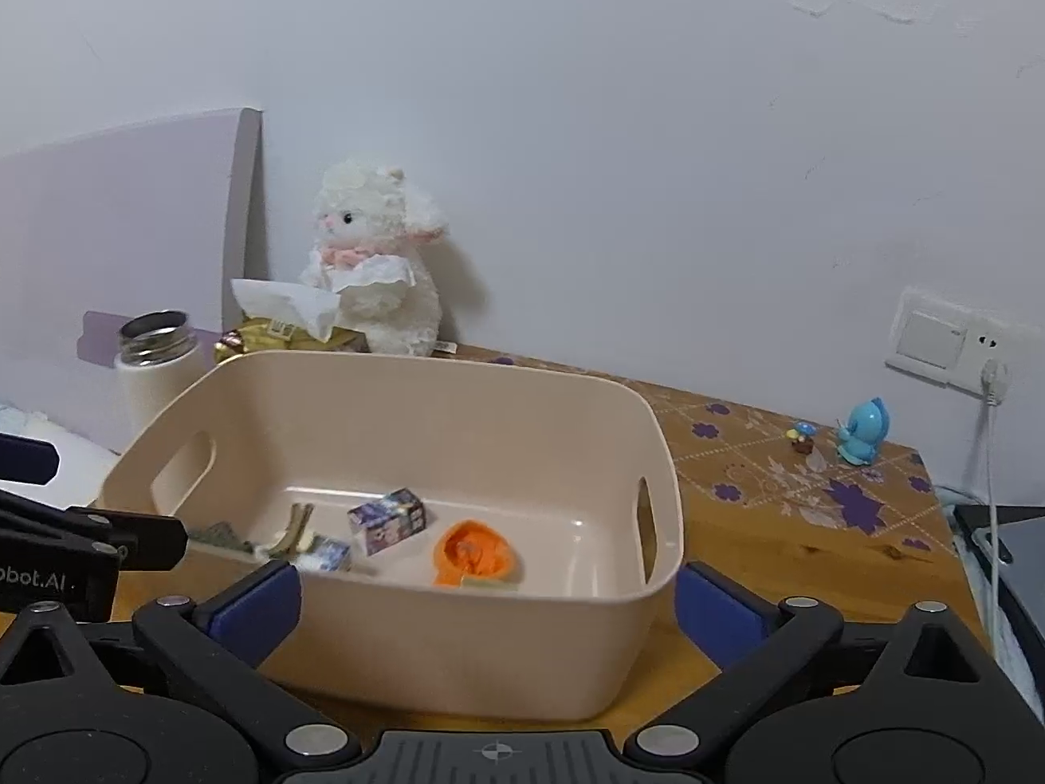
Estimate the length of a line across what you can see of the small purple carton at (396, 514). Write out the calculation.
Physical span ≈ 5.1 cm
Endpoints: (354, 536), (422, 502)
Span in the image = √((422 − 354)² + (536 − 502)²) = 76 px
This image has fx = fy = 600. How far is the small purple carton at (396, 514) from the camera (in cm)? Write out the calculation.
Distance from the camera = focal length × physical span / span in the image = 600 × 5.1 / 76 = 40.3 cm
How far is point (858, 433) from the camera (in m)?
0.506
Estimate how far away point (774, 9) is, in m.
0.410
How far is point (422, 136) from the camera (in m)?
0.587
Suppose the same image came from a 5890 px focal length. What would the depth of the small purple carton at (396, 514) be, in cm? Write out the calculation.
Distance from the camera = focal length × physical span / span in the image = 5890 × 5.1 / 76 = 395.2 cm
